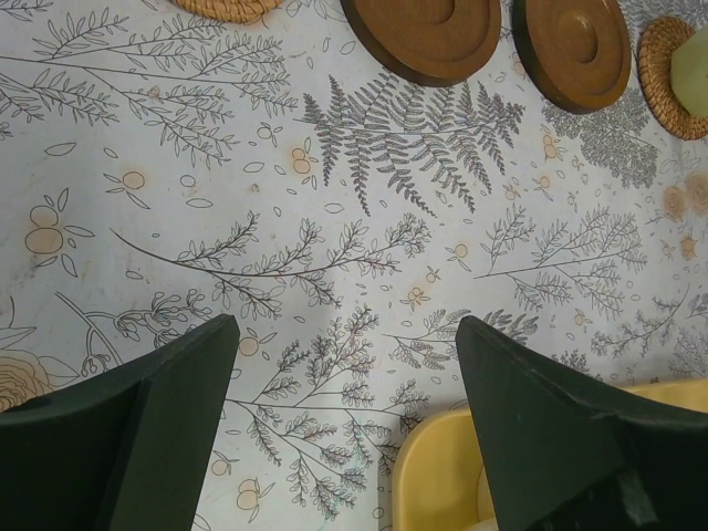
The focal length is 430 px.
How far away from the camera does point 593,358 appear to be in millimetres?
296

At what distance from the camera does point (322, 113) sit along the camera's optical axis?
0.23 metres

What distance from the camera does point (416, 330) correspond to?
239 mm

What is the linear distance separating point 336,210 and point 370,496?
0.15 m

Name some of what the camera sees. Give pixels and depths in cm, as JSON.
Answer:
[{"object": "tan coaster", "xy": [658, 55], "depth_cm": 35.3}]

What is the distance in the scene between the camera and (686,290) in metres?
0.35

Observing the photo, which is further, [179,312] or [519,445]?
[179,312]

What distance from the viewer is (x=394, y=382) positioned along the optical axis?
230 millimetres

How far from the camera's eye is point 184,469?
0.10m

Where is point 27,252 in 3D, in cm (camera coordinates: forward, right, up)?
(16.9, -13.1, 0.7)

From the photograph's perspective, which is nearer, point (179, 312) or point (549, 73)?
point (179, 312)

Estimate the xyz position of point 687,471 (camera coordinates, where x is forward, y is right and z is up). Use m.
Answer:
(0.051, 0.040, -0.024)

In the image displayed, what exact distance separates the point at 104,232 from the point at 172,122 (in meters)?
0.06

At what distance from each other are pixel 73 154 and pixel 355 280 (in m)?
0.14

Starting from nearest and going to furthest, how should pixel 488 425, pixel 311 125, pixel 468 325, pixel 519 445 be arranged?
pixel 519 445
pixel 488 425
pixel 468 325
pixel 311 125

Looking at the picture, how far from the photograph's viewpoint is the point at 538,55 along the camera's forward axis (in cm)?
28.3

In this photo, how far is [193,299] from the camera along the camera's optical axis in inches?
7.59

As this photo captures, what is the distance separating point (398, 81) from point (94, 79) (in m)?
0.15
